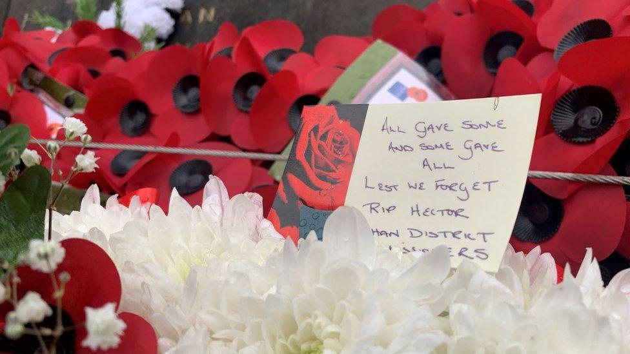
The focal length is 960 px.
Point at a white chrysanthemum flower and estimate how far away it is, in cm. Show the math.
Position in the image: (177, 253)
Edge pixels: (55, 236), (275, 251)
Span in the image = sqrt((275 - 55)^2 + (251 - 236)^2) = 221 px
Actual span ≈ 9.3 cm
Depth = focal length * actual span / span in the image = 960 * 9.3 / 221 = 40.4 cm
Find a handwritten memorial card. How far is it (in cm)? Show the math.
Position in the image: (415, 172)
Edge pixels: (283, 176), (527, 168)
Span in the image = sqrt((527 - 283)^2 + (176 - 168)^2) = 244 px
Actual span ≈ 10.2 cm
Depth = focal length * actual span / span in the image = 960 * 10.2 / 244 = 40.1 cm
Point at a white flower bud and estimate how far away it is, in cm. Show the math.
Position in the image: (102, 327)
Edge pixels: (99, 348), (106, 304)
Span in the image = sqrt((106 - 99)^2 + (348 - 304)^2) = 45 px
Actual span ≈ 1.4 cm
Depth = focal length * actual span / span in the image = 960 * 1.4 / 45 = 29.9 cm
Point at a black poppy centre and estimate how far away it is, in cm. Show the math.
Position in the image: (584, 114)
Edge pixels: (553, 128), (615, 100)
Span in the image = sqrt((615 - 553)^2 + (128 - 100)^2) = 68 px
Actual span ≈ 3.5 cm
Depth = focal length * actual span / span in the image = 960 * 3.5 / 68 = 49.4 cm
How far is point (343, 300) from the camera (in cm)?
34.8
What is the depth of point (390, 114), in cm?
42.3
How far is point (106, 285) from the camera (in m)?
0.347
